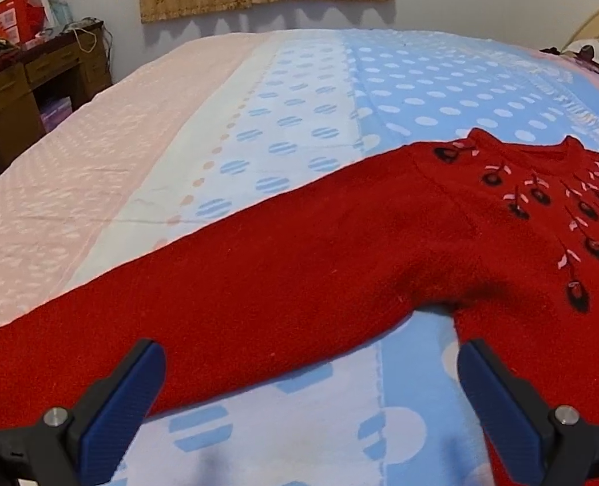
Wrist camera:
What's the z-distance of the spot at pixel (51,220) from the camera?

About 27.9 centimetres

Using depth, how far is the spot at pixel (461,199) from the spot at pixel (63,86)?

About 222.4 centimetres

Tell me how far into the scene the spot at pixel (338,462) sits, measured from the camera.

About 12.7 centimetres

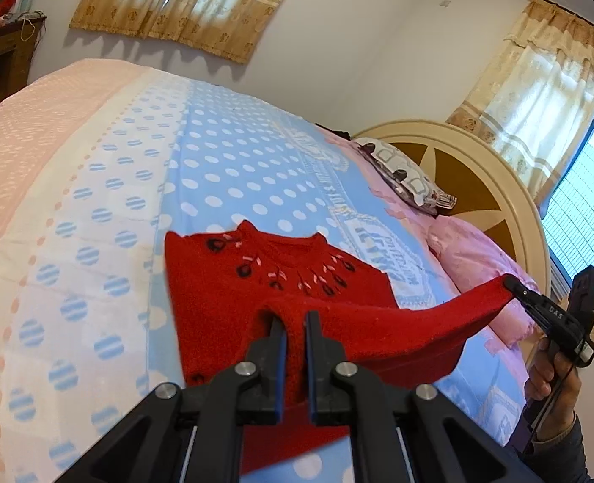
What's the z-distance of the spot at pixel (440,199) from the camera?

About 116.5 centimetres

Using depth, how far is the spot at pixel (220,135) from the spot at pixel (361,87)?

About 184.6 centimetres

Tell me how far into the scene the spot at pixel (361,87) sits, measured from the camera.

About 192.2 centimetres

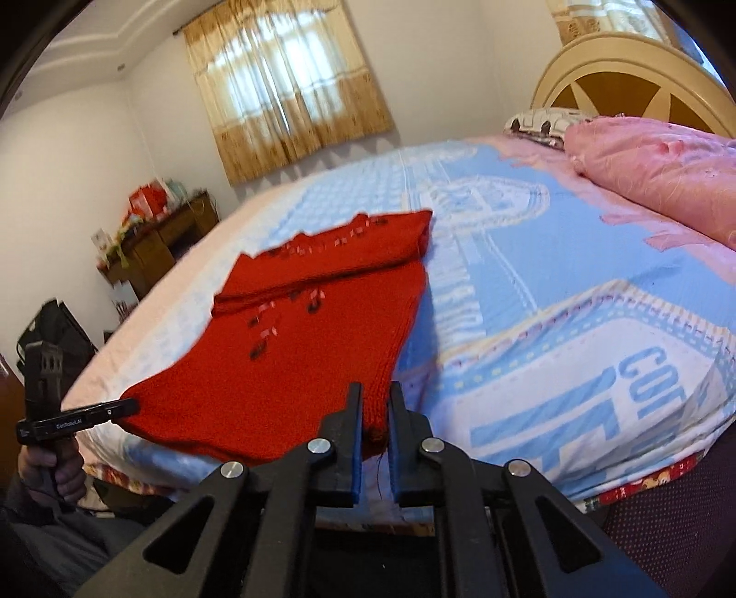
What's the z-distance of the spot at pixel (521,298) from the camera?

About 23.7 centimetres

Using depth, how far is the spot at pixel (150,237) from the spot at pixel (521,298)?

About 227.4 centimetres

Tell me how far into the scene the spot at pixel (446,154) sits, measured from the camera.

About 92.8 centimetres

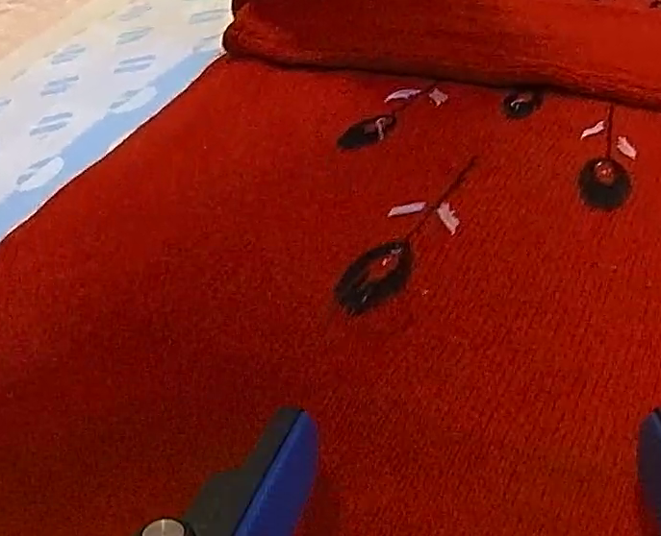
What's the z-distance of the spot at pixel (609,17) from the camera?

About 28.6 centimetres

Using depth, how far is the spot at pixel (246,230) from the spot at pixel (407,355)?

About 8.1 centimetres

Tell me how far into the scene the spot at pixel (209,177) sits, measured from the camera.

About 23.9 centimetres

